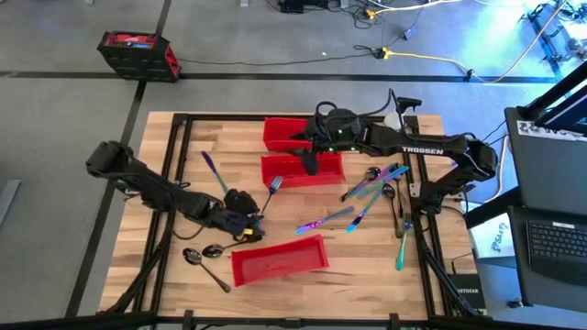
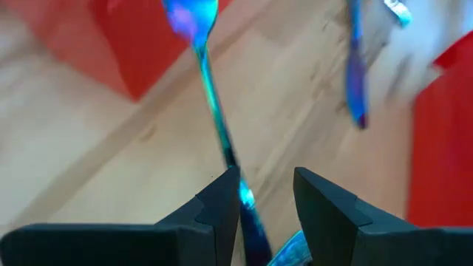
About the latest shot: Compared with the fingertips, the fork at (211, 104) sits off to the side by 33 millimeters to the left.
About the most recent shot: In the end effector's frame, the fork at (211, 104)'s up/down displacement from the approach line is 12 millimeters up.
